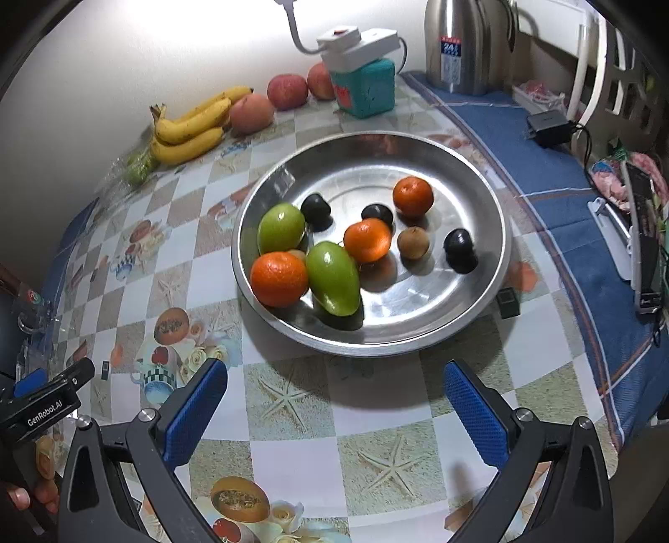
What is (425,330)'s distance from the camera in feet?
0.505

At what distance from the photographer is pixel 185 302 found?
22.9cm

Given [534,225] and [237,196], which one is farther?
[237,196]

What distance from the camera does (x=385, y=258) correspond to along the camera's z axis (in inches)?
8.14

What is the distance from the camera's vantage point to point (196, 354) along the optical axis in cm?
20.1

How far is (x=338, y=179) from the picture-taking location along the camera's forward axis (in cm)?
25.5

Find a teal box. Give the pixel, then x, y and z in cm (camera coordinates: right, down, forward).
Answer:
[368, 88], at (4.8, -26.9, 26.7)

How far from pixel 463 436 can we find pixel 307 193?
25.9 cm

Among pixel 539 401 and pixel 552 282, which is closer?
pixel 539 401

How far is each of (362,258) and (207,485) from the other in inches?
8.94

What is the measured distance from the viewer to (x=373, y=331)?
180mm

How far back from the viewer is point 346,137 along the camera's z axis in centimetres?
24.4

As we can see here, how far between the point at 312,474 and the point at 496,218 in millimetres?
238

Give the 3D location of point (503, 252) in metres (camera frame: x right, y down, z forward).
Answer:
(0.122, -0.025, 0.154)

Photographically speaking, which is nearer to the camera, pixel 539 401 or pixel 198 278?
pixel 539 401

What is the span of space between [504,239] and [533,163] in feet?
0.633

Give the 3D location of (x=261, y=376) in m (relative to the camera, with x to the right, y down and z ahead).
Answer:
(-0.055, 0.068, 0.183)

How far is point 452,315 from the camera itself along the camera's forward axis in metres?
0.152

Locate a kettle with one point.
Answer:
(460,46)
